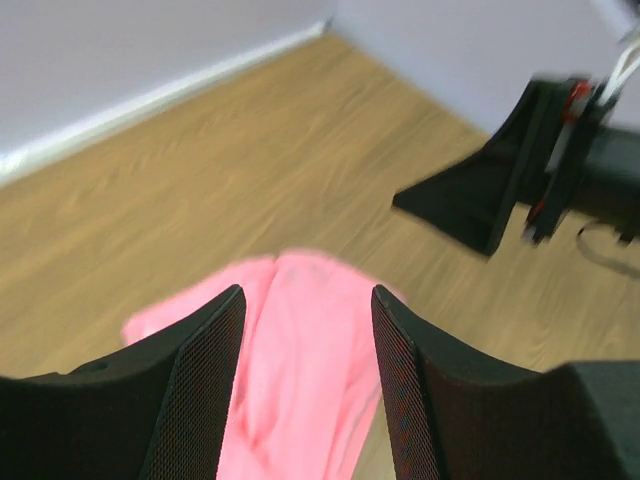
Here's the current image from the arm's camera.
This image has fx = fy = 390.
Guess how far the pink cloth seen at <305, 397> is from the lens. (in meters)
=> ~0.328 metres
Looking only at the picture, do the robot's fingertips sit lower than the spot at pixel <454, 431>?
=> No
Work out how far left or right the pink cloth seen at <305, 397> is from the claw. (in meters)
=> Left by 0.008 metres
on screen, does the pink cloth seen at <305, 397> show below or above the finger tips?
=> Below
